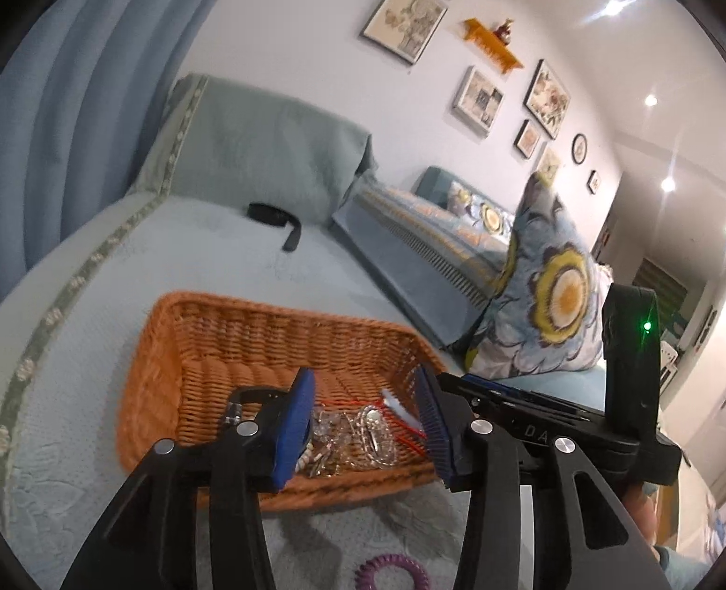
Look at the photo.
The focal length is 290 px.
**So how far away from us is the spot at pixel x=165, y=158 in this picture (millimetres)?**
706

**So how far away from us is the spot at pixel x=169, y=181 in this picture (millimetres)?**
739

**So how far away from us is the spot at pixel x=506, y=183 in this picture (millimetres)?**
1599

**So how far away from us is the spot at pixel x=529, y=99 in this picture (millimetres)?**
1294

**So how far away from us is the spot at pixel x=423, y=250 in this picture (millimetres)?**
675

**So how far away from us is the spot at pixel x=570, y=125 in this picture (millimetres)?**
1535

